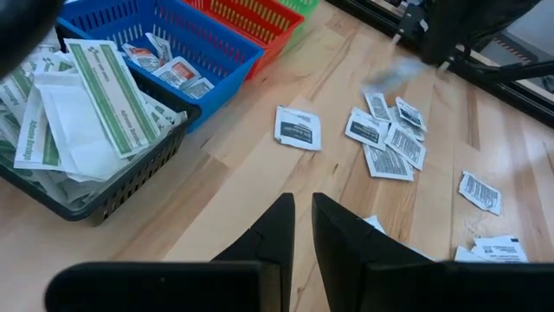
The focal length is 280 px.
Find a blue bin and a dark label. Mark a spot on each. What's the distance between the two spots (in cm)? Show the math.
Blue bin: at (118, 21), depth ≈ 28.1 cm
Dark label: at (295, 131), depth ≈ 30.8 cm
Offset across the image ≈ 21.1 cm
Depth offset = 30.8 − 28.1 = 2.7 cm
Distance = √(offset across the image² + depth offset²) = √(21.1² + 2.7²) = 21.3 cm
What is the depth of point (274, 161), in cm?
27.6
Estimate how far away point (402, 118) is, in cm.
38.4
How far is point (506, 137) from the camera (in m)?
0.454
